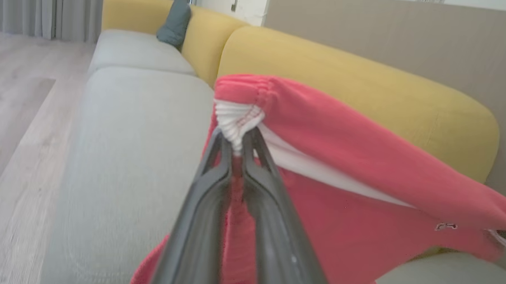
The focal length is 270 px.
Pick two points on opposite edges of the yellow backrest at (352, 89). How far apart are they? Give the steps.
Actual size ≈ 109.1 cm
Endpoints: (228, 39), (497, 148)
Size in pixels = √((497 − 228)² + (148 − 39)²) = 290 px
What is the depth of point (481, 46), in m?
0.684
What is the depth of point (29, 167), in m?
1.027
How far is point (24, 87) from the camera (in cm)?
166.7
